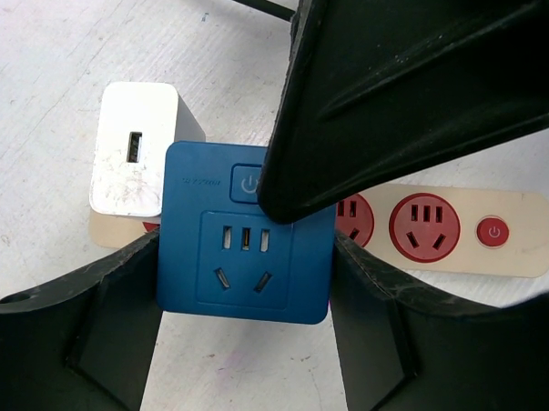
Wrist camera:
If the white USB charger seen at <137, 161> and the blue cube adapter seen at <244, 248> were packed in a box in reverse order from how the photo shows them, which side would the white USB charger seen at <137, 161> be on, right or left?
Right
Between saying the white USB charger seen at <137, 161> is on the photo's right and saying it is on the photo's left, which is the mistake, the first or the second?
The first
